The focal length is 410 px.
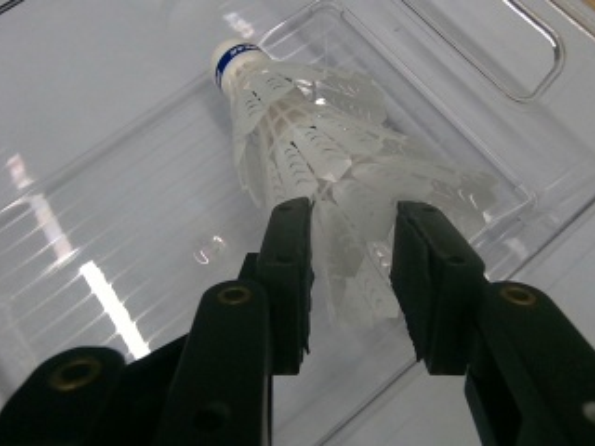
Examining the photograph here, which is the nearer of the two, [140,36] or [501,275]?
[501,275]

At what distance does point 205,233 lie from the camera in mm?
182

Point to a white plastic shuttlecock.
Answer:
(300, 131)

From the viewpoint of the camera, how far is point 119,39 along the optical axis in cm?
21.8

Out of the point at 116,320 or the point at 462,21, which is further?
the point at 462,21

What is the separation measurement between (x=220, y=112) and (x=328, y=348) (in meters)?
0.122

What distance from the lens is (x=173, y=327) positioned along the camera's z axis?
0.172 meters

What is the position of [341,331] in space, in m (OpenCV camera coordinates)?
(0.018, 0.045, 0.166)

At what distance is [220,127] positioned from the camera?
0.197 metres

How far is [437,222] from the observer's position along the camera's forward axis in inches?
3.61

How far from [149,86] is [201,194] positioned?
0.067 m

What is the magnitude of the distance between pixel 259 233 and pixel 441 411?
0.340ft

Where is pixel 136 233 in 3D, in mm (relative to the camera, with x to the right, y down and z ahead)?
(-72, 5, 185)

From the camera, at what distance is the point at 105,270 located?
0.182 m

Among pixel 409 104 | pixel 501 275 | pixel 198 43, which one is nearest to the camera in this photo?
pixel 501 275

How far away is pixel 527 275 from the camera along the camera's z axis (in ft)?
0.545

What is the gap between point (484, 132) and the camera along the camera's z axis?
0.186 meters

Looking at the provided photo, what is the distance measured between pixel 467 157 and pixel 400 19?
0.085 metres
